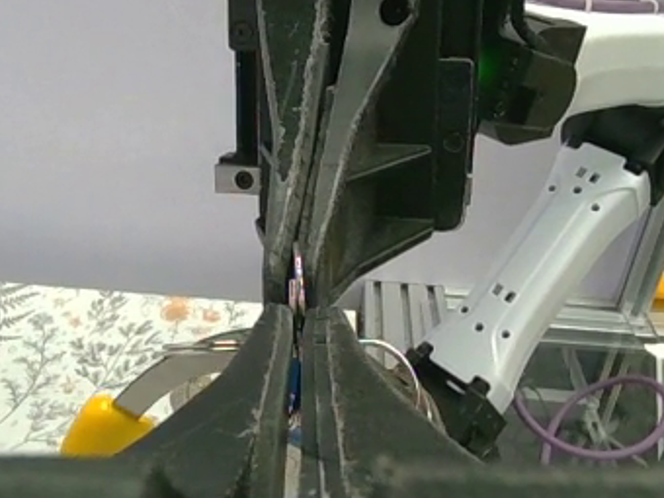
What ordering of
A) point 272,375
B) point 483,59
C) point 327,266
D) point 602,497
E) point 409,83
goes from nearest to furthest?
point 602,497
point 272,375
point 327,266
point 409,83
point 483,59

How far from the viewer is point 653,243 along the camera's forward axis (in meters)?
0.802

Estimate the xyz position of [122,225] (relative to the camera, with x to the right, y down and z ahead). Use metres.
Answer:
(-0.231, -0.026, 0.829)

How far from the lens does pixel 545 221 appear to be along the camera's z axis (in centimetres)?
53.1

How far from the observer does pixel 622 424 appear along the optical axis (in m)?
0.713

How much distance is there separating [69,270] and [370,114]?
2.434 ft

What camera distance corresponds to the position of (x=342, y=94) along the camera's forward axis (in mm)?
174

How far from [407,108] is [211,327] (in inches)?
23.47

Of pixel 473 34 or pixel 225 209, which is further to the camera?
pixel 225 209

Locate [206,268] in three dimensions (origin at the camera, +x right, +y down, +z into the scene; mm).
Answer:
(-142, 22, 856)

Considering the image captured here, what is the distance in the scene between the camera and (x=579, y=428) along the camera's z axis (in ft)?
2.337

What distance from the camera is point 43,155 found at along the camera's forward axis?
2.575 ft

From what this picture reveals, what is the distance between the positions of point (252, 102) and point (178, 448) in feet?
0.538

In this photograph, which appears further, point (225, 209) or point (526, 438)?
point (225, 209)

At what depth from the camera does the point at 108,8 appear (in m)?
0.703

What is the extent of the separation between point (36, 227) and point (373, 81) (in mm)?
738

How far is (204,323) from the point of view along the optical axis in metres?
0.779

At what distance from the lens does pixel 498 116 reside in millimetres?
319

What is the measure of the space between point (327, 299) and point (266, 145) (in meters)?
0.061

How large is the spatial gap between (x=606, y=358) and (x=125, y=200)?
0.534 metres

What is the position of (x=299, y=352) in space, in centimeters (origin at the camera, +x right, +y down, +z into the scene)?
(-0.5, 1.6, 12.0)

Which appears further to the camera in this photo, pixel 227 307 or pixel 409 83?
pixel 227 307

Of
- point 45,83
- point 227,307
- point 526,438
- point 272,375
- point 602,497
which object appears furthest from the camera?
point 227,307
